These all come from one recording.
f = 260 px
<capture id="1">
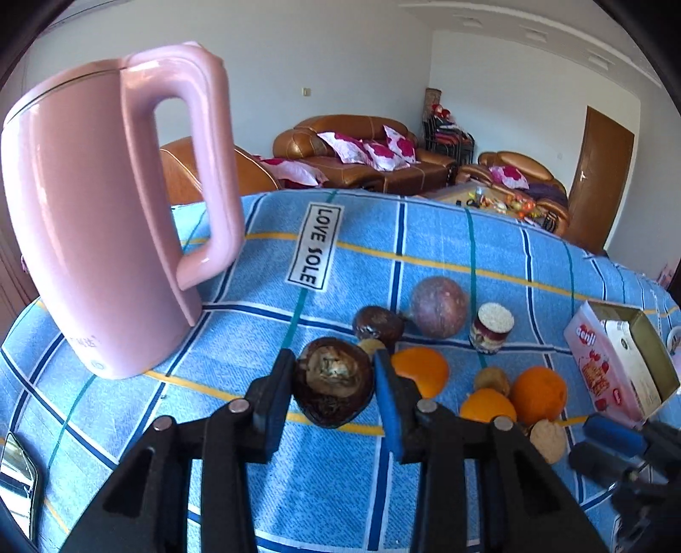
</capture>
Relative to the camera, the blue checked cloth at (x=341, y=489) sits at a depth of 110 mm.
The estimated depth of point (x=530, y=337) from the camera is 197 mm.
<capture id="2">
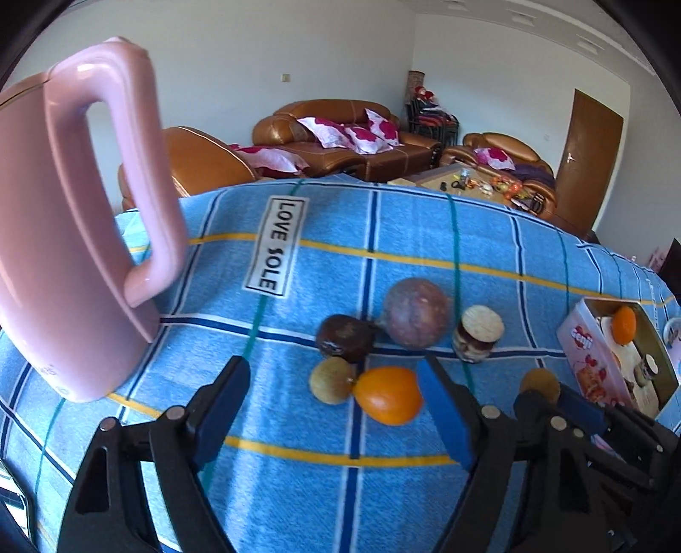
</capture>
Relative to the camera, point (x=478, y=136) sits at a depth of 2739 mm.
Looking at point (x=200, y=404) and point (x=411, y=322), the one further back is point (x=411, y=322).
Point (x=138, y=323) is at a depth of 153 mm.
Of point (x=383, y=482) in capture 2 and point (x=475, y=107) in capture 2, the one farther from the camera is point (x=475, y=107) in capture 2.
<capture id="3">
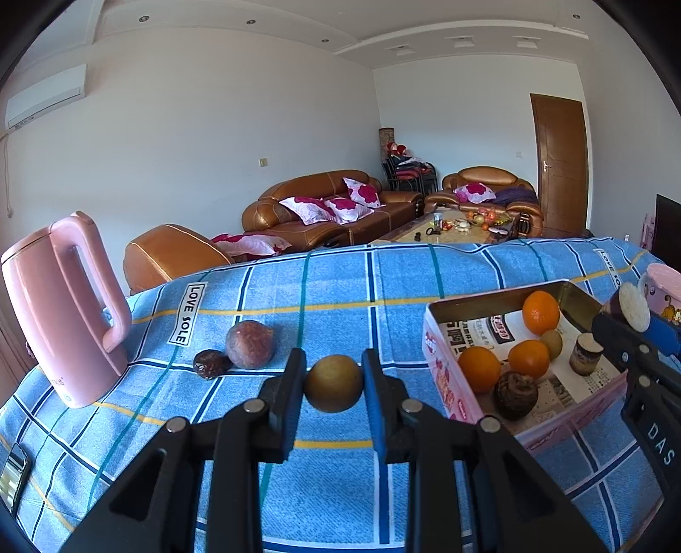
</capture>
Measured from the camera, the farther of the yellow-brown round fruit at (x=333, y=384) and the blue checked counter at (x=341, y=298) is the blue checked counter.
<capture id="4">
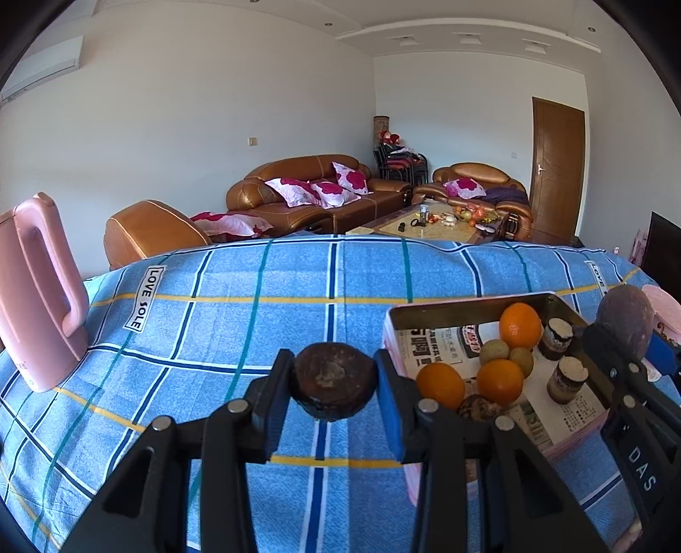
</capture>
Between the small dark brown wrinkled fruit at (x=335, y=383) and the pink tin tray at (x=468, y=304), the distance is 170 mm.
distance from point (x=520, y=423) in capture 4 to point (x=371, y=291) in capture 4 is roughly 187 mm
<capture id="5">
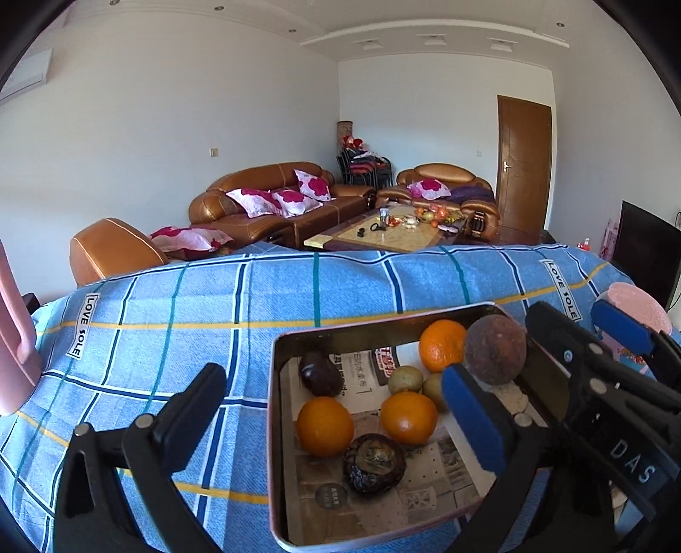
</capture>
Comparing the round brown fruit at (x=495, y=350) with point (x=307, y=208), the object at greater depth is point (x=307, y=208).
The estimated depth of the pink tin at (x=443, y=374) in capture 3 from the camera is 177 mm.
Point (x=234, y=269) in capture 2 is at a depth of 206 mm.
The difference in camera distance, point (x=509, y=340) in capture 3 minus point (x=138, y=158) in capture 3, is -1241 mm.
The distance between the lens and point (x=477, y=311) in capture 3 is 238 mm.
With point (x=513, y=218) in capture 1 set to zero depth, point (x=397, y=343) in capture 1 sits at -69 mm.
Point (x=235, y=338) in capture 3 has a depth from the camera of 228 mm.
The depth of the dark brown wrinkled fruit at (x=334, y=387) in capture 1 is 101 mm.
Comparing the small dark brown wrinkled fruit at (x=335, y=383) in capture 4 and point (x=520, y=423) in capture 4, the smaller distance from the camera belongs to the small dark brown wrinkled fruit at (x=335, y=383) in capture 4.
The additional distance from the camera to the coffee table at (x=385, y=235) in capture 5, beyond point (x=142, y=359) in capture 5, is 1302 mm.
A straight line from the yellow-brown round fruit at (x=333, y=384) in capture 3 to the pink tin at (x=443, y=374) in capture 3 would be 116 mm long.
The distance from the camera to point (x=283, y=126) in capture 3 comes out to 2480 mm.
